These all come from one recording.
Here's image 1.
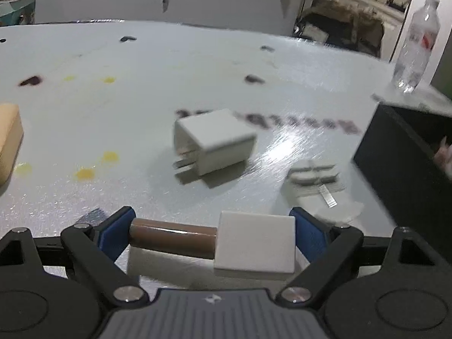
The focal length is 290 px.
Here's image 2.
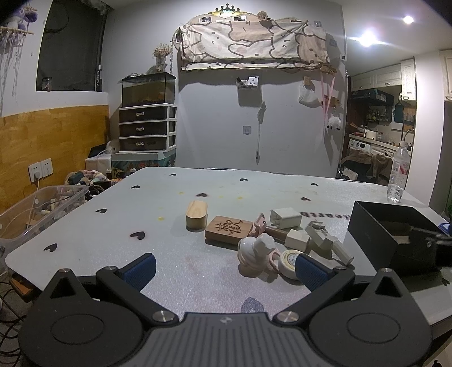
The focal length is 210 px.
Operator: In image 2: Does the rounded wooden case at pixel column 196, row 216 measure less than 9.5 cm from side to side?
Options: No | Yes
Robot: Yes
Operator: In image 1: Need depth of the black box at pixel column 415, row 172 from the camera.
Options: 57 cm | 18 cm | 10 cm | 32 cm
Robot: 18 cm
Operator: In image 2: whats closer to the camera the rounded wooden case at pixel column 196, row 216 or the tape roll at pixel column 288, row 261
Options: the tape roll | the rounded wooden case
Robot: the tape roll
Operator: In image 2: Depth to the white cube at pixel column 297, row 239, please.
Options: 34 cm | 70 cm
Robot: 34 cm
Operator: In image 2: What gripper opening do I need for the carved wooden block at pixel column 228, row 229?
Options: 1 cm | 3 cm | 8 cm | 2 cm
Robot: 8 cm
